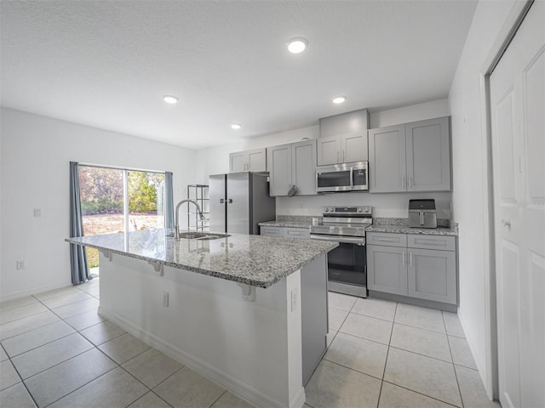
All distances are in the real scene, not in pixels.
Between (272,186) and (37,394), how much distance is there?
3.34m

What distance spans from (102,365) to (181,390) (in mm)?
745

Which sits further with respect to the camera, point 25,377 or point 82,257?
point 82,257

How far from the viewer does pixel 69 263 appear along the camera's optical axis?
3602 mm

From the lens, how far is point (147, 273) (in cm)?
198

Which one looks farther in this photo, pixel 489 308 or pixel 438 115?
pixel 438 115

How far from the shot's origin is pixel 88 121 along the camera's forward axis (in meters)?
3.54

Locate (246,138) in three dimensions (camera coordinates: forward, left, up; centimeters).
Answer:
(470, 53, 135)

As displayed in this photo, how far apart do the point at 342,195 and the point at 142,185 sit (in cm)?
392

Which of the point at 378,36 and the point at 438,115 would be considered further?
the point at 438,115

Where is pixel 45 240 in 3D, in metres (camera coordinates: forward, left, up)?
(3.36, 3.31, -0.53)

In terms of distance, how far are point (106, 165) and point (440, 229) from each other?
510cm

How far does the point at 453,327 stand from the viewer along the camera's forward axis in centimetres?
220

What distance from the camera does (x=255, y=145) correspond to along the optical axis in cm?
468

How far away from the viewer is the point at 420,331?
2.15 metres

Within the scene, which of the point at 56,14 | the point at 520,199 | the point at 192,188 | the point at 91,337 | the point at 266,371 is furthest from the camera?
the point at 192,188

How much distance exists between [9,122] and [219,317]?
393cm

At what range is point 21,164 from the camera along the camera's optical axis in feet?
10.3

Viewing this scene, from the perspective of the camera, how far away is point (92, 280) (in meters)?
3.79

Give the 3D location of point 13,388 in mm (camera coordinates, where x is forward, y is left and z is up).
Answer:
(1552, 1748, -1248)

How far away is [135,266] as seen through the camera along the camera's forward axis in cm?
209

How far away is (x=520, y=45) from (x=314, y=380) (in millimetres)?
2154

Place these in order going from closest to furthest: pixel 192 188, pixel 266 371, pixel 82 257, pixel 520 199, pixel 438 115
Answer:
pixel 520 199, pixel 266 371, pixel 438 115, pixel 82 257, pixel 192 188
